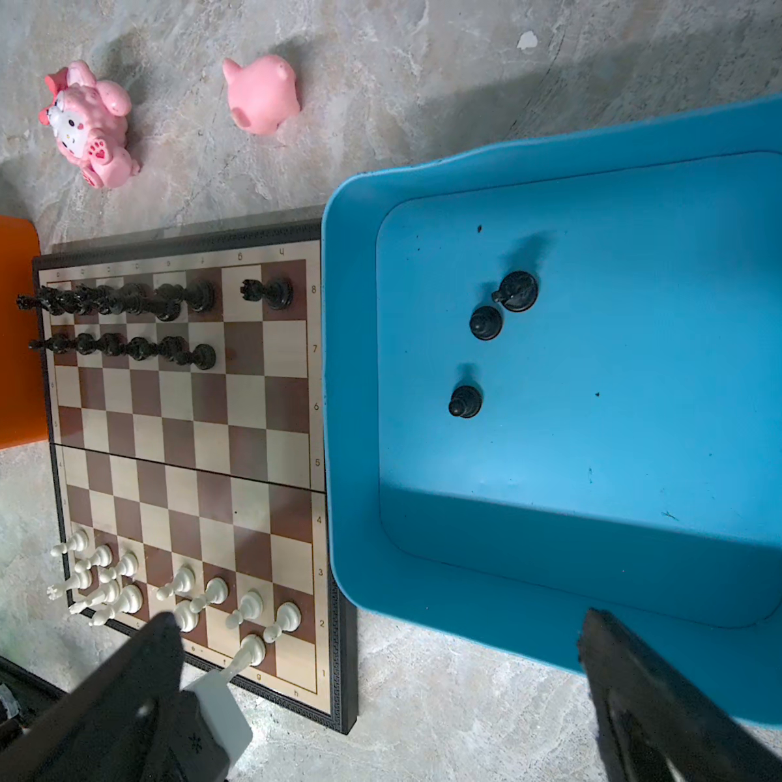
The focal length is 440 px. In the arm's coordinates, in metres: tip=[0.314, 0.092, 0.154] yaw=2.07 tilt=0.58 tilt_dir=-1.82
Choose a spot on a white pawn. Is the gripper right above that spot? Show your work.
White pawn: at (290, 614)
Spot straight below the gripper: (497, 467)
Offset right in the image ≈ -0.120 m
Offset up in the image ≈ -0.095 m
Image right, in the arm's axes = (cos(yaw), sin(yaw)) = (cos(2.07), sin(2.07)) = (-0.479, 0.878)
Image up, in the arm's axes = (-sin(yaw), cos(yaw)) = (-0.878, -0.479)
Move = offset right · image right + offset up · image up = -0.120 · (-0.479, 0.878) + (-0.095) · (-0.878, -0.479) = (0.141, -0.060) m
Target = tip + move = (0.314, 0.092) + (0.141, -0.060) = (0.455, 0.032) m
Length of the move = √(0.141² + (-0.060)²) = 0.153 m
Lined up (within 0.02 m)? 0.153 ≥ 0.02, so no
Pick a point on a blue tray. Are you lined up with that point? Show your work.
Blue tray: at (659, 479)
Spot straight below the gripper: (497, 467)
Offset right in the image ≈ 0.070 m
Offset up in the image ≈ 0.003 m
Image right, in the arm's axes = (cos(yaw), sin(yaw)) = (cos(2.07), sin(2.07)) = (-0.479, 0.878)
Image up, in the arm's axes = (-sin(yaw), cos(yaw)) = (-0.878, -0.479)
Move = offset right · image right + offset up · image up = 0.070 · (-0.479, 0.878) + 0.003 · (-0.878, -0.479) = (-0.036, 0.060) m
Target = tip + move = (0.314, 0.092) + (-0.036, 0.060) = (0.278, 0.152) m
Length of the move = √((-0.036)² + 0.060²) = 0.070 m
Lined up (within 0.02 m)? 0.070 ≥ 0.02, so no
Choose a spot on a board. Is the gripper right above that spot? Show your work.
Board: at (189, 470)
Spot straight below the gripper: (497, 467)
Offset right in the image ≈ -0.205 m
Offset up in the image ≈ -0.021 m
Image right, in the arm's axes = (cos(yaw), sin(yaw)) = (cos(2.07), sin(2.07)) = (-0.479, 0.878)
Image up, in the arm's axes = (-sin(yaw), cos(yaw)) = (-0.878, -0.479)
Move = offset right · image right + offset up · image up = -0.205 · (-0.479, 0.878) + (-0.021) · (-0.878, -0.479) = (0.117, -0.170) m
Target = tip + move = (0.314, 0.092) + (0.117, -0.170) = (0.431, -0.078) m
Length of the move = √(0.117² + (-0.170)²) = 0.206 m
Lined up (within 0.02 m)? 0.206 ≥ 0.02, so no
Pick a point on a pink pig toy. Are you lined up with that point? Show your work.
Pink pig toy: at (85, 115)
Spot straight below the gripper: (497, 467)
Offset right in the image ≈ -0.255 m
Offset up in the image ≈ 0.196 m
Image right, in the arm's axes = (cos(yaw), sin(yaw)) = (cos(2.07), sin(2.07)) = (-0.479, 0.878)
Image up, in the arm's axes = (-sin(yaw), cos(yaw)) = (-0.878, -0.479)
Move = offset right · image right + offset up · image up = -0.255 · (-0.479, 0.878) + 0.196 · (-0.878, -0.479) = (-0.050, -0.318) m
Target = tip + move = (0.314, 0.092) + (-0.050, -0.318) = (0.264, -0.226) m
Length of the move = √((-0.050)² + (-0.318)²) = 0.322 m
Lined up (within 0.02 m)? 0.322 ≥ 0.02, so no
